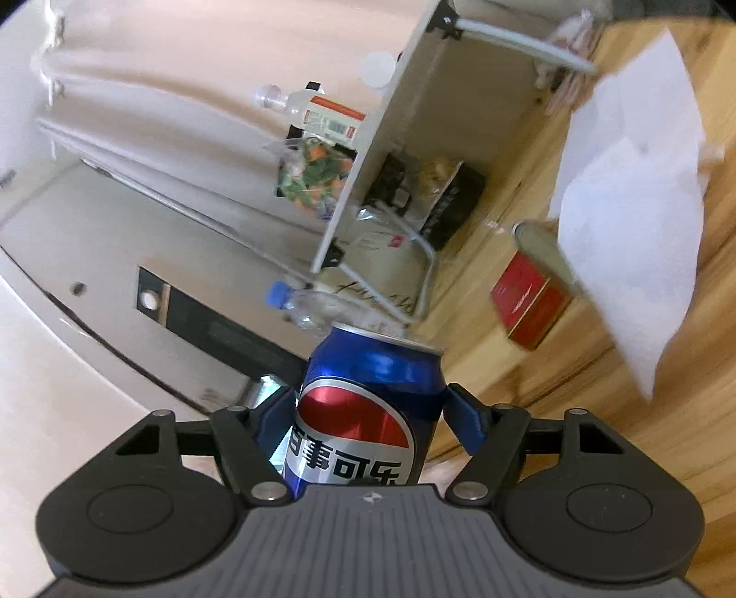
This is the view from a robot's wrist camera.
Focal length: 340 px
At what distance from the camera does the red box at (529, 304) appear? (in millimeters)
roughly 219 millimeters
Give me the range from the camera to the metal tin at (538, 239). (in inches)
roughly 9.7 inches
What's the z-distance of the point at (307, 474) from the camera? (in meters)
roughly 0.110 meters
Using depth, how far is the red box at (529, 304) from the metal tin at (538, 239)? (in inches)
roughly 2.5 inches
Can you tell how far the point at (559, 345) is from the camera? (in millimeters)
roughly 200 millimeters
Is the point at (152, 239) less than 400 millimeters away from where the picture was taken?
no
